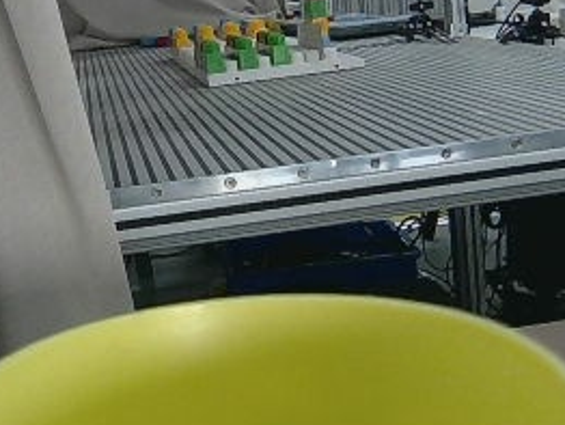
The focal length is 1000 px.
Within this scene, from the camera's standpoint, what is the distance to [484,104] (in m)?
1.343

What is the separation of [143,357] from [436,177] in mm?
994

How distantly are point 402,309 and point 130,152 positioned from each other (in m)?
1.151

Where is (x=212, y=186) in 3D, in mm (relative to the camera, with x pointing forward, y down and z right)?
(1056, -27, -74)

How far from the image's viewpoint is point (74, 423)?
0.129m

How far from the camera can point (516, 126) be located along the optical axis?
3.825ft

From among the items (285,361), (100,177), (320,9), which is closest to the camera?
(285,361)

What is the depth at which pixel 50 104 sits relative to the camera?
3.058ft

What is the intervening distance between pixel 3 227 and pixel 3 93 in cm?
12.8

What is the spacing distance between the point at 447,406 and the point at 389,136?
42.07 inches

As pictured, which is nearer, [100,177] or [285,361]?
[285,361]

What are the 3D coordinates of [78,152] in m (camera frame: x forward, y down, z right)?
(0.948, -0.058, -0.195)

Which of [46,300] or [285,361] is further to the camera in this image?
[46,300]

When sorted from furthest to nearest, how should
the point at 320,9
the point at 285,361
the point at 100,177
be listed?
the point at 320,9
the point at 100,177
the point at 285,361

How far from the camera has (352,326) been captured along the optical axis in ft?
0.447

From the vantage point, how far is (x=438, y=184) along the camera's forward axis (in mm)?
1110

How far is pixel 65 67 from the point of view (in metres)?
0.937

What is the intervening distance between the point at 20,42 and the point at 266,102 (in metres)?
0.704

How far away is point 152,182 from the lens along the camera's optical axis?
1054 millimetres

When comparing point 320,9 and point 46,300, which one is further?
point 320,9

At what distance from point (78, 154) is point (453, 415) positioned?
85.4 centimetres

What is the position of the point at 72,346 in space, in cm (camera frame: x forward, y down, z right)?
(12.9, 1.7, -2.7)

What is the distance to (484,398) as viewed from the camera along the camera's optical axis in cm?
12.1
